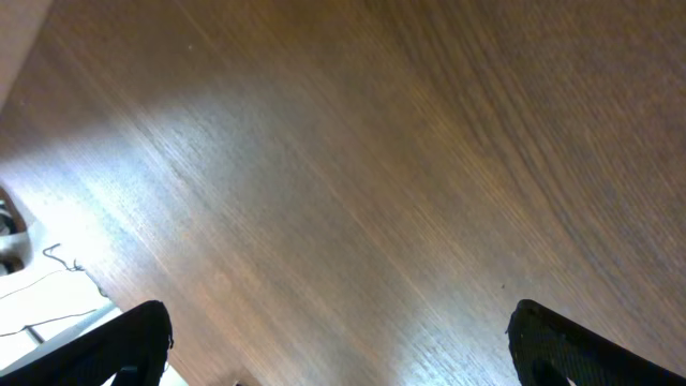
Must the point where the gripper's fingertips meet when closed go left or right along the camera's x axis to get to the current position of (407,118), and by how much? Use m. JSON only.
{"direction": "right", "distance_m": 0.042}

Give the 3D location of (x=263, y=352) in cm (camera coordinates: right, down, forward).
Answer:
(-7.6, 14.8, 32.3)

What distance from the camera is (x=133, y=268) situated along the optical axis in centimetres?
33.8

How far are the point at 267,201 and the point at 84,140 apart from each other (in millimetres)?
183

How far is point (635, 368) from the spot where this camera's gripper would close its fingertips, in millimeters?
62

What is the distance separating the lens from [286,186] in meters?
0.27

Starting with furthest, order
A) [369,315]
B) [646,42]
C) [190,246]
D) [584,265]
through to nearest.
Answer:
[190,246] > [369,315] > [584,265] > [646,42]

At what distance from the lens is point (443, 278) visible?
25.3cm

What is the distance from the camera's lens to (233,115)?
0.26 metres

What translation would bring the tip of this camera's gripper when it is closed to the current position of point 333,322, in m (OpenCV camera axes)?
(-0.008, 0.074, 0.196)

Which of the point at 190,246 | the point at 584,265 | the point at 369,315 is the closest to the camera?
the point at 584,265

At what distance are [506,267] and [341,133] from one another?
147mm

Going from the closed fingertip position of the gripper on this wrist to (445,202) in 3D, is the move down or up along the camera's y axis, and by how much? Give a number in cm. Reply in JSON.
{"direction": "up", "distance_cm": 2.8}

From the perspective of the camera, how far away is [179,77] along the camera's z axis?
26.3cm

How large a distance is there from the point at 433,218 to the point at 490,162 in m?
0.05

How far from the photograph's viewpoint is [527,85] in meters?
0.20

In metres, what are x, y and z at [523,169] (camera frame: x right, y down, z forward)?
(0.113, -0.015, 0.218)

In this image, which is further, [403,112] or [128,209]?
[128,209]

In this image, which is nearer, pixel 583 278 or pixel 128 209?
pixel 583 278

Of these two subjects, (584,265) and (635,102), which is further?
(584,265)

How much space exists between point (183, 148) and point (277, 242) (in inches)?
4.23

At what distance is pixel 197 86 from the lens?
0.26 metres

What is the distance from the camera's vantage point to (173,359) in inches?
14.26

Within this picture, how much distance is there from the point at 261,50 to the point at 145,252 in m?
0.22

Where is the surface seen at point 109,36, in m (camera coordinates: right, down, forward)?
(-0.184, -0.123, 0.270)

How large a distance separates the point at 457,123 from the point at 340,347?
0.21 metres

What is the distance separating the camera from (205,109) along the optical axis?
0.872ft
